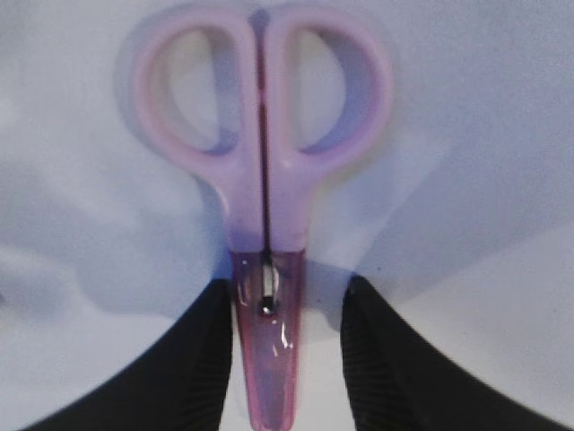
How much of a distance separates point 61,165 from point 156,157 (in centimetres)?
2.2

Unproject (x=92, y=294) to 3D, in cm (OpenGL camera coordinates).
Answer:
(-5.2, -2.5, -11.8)

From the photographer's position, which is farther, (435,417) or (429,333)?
(429,333)

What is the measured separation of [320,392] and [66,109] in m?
0.106

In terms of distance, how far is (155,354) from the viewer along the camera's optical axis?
8.1cm

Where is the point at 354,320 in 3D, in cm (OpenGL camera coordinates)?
(1.5, -2.8, -10.2)

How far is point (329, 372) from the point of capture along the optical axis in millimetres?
132

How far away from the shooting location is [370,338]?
8.9 cm

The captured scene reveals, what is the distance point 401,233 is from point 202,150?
0.174 ft

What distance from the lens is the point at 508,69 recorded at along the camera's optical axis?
0.304ft

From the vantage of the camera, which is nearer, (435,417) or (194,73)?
(435,417)

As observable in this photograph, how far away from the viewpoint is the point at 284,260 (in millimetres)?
108

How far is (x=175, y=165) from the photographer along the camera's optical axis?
101 mm

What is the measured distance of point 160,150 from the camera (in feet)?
0.325

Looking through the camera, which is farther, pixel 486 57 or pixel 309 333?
pixel 309 333

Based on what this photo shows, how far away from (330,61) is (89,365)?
0.110 meters

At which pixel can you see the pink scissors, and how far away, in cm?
[263,206], 10.2 cm

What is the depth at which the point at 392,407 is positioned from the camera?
2.90 inches
